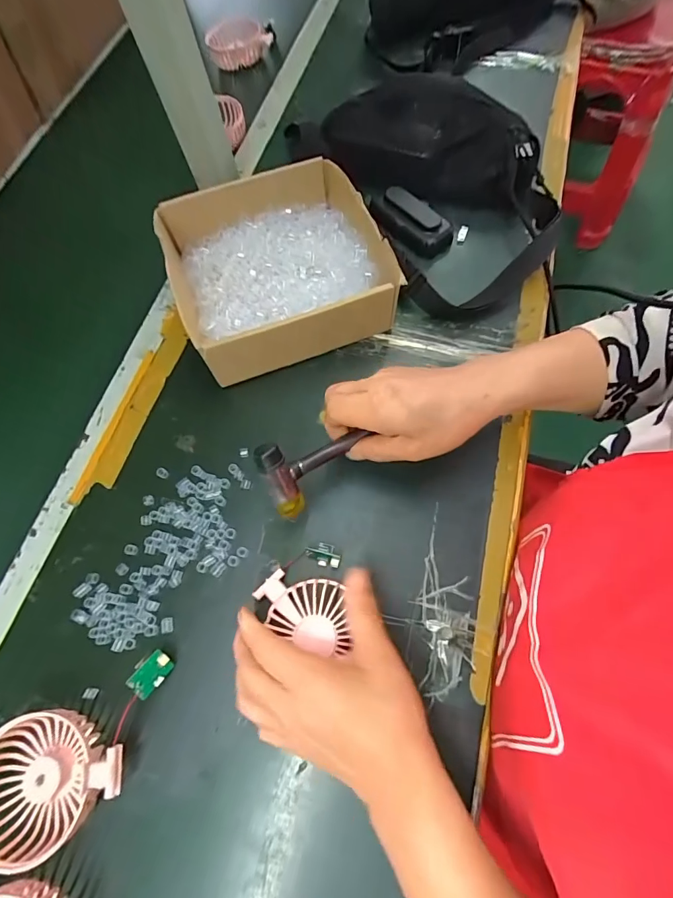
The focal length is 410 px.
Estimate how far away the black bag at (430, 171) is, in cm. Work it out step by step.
Edge pixels: (345, 100), (514, 294)
Real size ≈ 30.0 cm
Size in the image = √((514 - 345)² + (294 - 100)²) = 257 px
Distance from the camera = focal length × real size / size in the image = 410 × 30.0 / 257 = 47.9 cm
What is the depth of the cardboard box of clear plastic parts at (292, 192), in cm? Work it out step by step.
Edge pixels: (177, 312), (386, 241)
Real size ≈ 24.1 cm
Size in the image = √((386 - 177)² + (312 - 241)²) = 221 px
Distance from the camera = focal length × real size / size in the image = 410 × 24.1 / 221 = 44.7 cm
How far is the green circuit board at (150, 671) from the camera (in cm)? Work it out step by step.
Edge pixels: (169, 655), (132, 692)
Real size ≈ 4.1 cm
Size in the image = √((169 - 132)² + (692 - 655)²) = 52 px
Distance from the camera = focal length × real size / size in the image = 410 × 4.1 / 52 = 32.3 cm
